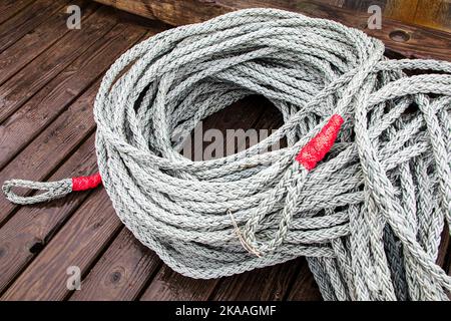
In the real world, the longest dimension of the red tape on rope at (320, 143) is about 0.4 feet.
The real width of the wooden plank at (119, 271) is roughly 0.4 feet.
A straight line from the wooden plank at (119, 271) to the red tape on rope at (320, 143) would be 1.8 feet long.
